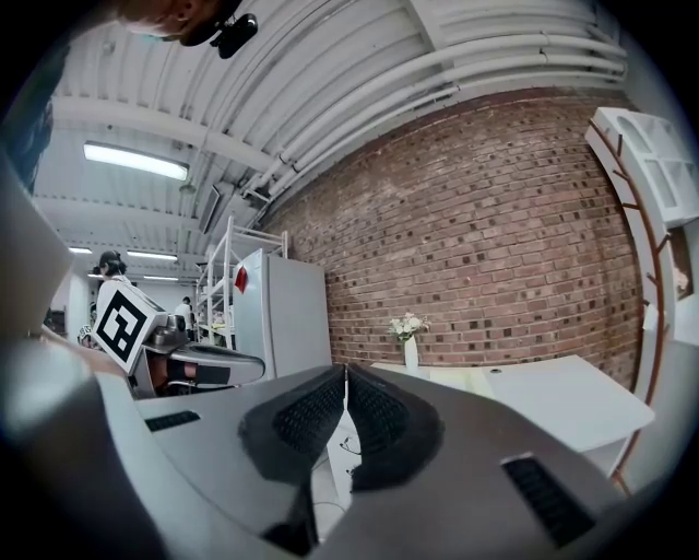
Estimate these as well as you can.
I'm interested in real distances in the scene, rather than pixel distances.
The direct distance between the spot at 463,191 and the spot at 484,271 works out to 48 cm.
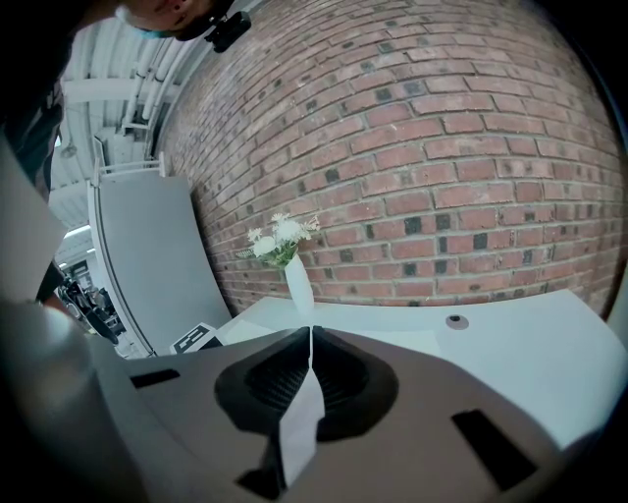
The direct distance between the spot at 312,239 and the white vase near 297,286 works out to 16 cm.
